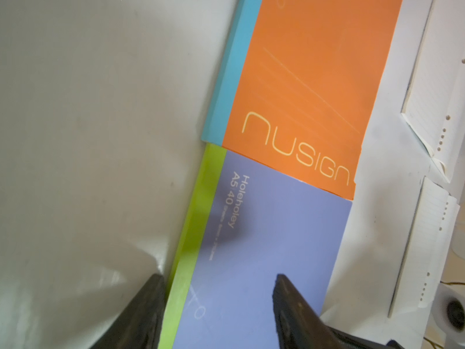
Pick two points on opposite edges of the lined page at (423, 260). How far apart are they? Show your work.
True span: about 21.6 cm
Edges: (410, 311), (442, 188)
Apparent span = sqrt((442 - 410)^2 + (311 - 188)^2) = 127 px
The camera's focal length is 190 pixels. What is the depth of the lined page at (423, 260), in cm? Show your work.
Depth = focal length * true span / apparent span = 190 * 21.6 / 127 = 32.3 cm
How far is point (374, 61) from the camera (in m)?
0.17
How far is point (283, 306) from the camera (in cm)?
8.0
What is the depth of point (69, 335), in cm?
8.0
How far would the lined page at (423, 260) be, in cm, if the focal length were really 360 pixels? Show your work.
Depth = focal length * true span / apparent span = 360 * 21.6 / 127 = 61.2 cm
